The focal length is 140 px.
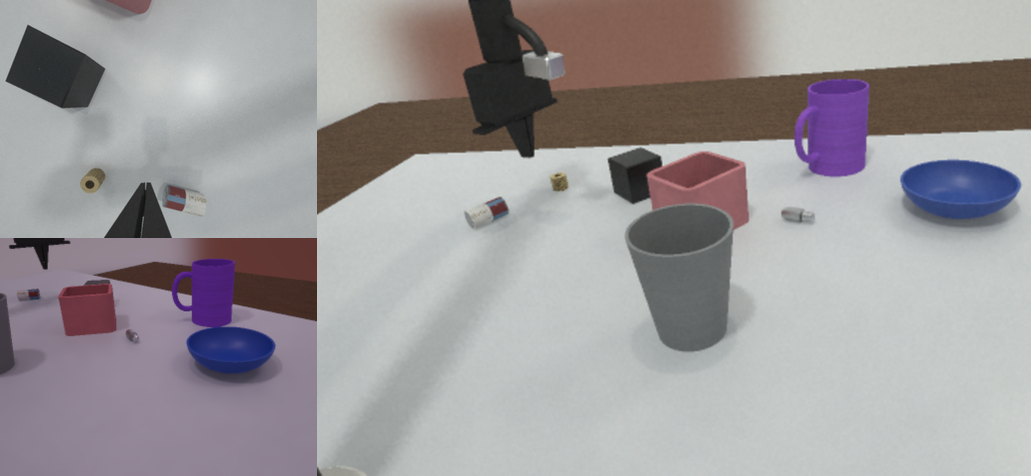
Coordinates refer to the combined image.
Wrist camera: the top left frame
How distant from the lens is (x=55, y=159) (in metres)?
0.184

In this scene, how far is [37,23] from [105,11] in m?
0.082

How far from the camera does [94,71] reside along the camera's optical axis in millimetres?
151

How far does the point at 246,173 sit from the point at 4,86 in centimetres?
33.2

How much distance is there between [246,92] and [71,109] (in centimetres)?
22.5

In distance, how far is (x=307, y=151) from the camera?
7.60 inches

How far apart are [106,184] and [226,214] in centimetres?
17.4

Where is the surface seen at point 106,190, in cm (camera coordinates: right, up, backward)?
(-7.1, -9.7, -19.0)

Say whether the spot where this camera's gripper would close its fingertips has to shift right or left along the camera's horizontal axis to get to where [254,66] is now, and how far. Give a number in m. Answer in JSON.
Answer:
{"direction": "right", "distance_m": 0.132}

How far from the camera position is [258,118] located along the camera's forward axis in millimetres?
186

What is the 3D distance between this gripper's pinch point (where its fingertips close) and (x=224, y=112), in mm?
138

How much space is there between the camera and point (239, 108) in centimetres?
18.4

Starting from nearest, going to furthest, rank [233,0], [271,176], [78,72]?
[78,72], [233,0], [271,176]

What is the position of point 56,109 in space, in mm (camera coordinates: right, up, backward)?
(-129, 12, -177)

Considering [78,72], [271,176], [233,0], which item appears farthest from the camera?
[271,176]

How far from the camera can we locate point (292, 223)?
8.04 inches

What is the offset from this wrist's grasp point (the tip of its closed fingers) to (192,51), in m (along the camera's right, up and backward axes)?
(0.051, 0.141, -0.066)

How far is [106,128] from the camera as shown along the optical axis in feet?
0.595

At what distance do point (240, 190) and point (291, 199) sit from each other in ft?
0.251

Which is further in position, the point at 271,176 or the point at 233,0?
the point at 271,176

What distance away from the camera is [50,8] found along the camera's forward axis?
0.539ft

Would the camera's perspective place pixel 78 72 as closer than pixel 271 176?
Yes

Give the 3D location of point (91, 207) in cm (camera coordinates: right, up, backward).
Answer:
(-9.1, -12.1, -19.2)

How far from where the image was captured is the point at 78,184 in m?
0.188

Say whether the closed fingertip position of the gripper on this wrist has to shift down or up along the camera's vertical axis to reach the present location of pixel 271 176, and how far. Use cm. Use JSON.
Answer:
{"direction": "down", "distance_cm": 2.4}

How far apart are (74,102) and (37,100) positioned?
0.074 m

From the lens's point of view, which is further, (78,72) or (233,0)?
(233,0)
